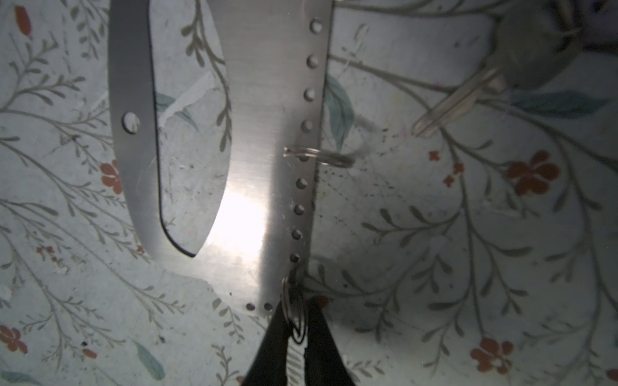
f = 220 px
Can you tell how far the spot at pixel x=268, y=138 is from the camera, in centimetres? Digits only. 8.4
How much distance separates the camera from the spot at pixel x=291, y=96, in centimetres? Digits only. 7.9
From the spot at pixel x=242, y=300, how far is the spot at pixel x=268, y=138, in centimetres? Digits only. 7.1
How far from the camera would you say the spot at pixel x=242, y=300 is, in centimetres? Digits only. 10.2
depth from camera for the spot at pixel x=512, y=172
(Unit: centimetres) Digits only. 7.8
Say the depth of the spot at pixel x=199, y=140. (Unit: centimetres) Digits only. 8.7
